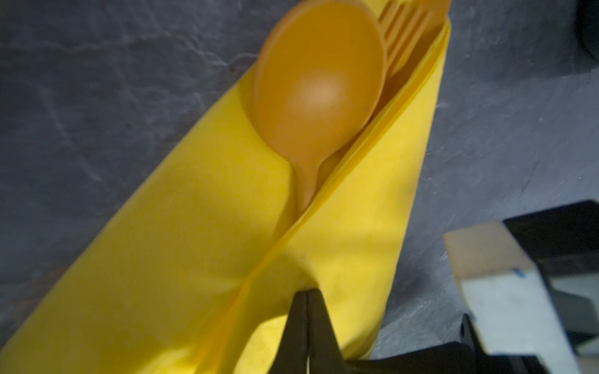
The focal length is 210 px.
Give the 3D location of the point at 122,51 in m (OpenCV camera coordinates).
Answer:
(-0.043, -0.030, 0.050)

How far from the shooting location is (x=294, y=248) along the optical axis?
85mm

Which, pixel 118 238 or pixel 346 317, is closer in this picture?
pixel 118 238

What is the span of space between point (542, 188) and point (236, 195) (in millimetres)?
303

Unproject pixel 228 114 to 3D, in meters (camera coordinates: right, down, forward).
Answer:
(-0.022, -0.019, 0.062)

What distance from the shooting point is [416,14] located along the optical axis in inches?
2.85

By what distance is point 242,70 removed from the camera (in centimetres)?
6.2

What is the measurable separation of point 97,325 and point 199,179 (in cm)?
5.2

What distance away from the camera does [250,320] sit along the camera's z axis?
86mm

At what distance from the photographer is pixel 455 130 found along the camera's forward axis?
11.7cm

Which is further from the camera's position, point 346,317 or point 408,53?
point 346,317

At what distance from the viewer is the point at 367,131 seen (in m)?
0.08

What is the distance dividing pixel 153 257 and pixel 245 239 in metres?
0.03

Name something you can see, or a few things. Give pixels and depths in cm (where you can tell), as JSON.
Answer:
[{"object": "fork", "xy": [401, 35], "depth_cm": 7.3}, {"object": "round-bowled spoon", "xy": [319, 81]}]

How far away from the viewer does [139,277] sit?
0.215 ft

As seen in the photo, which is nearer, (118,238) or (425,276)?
(118,238)

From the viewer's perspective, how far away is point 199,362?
85mm

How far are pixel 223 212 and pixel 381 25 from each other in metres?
0.08
